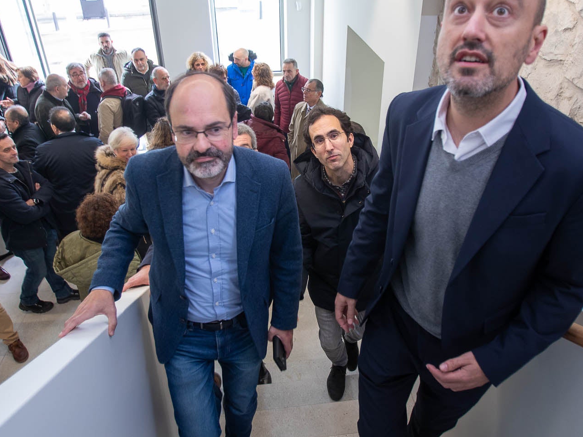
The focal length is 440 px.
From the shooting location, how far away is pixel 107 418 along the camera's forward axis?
1.36 meters

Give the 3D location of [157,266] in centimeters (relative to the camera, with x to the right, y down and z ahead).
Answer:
(-49, 17, 160)

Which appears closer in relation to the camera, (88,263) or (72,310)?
(88,263)

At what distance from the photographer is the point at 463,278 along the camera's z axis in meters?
1.23

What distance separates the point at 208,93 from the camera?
4.62 ft

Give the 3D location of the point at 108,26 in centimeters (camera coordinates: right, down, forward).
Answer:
(-354, -373, 822)

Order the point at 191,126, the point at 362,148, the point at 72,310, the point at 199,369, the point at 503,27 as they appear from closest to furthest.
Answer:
the point at 503,27, the point at 191,126, the point at 199,369, the point at 362,148, the point at 72,310

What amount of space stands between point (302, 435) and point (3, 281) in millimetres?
3135

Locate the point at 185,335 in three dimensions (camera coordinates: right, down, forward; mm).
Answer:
(-410, 446, 1718)

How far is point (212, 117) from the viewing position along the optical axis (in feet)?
4.60

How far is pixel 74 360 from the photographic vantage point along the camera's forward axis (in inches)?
45.7

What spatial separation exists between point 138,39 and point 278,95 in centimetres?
425

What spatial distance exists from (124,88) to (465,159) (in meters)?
4.64

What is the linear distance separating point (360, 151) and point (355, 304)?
0.71 meters

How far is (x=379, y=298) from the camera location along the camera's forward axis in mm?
1572

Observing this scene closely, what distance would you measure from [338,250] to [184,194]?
2.69 feet

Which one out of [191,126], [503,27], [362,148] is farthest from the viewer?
[362,148]

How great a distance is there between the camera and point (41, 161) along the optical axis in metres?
3.19

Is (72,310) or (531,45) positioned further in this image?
(72,310)

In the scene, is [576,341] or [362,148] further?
[362,148]

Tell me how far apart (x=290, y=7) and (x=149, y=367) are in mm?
8033

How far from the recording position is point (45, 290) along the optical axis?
388 centimetres

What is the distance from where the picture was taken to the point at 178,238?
1533 millimetres
